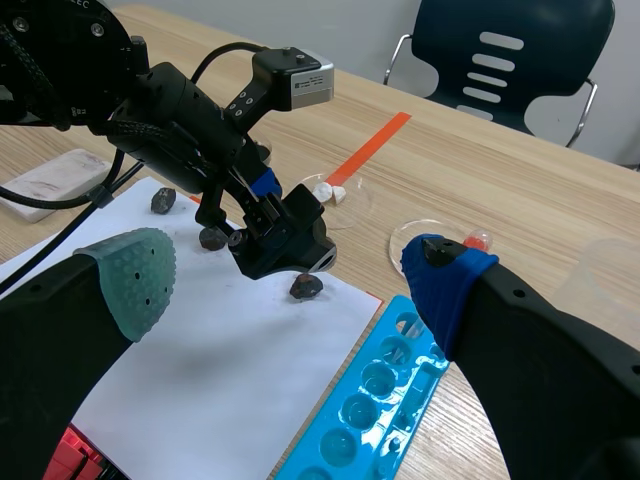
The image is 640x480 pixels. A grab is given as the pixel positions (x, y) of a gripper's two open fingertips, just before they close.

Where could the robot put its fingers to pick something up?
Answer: [[148, 200], [182, 209]]

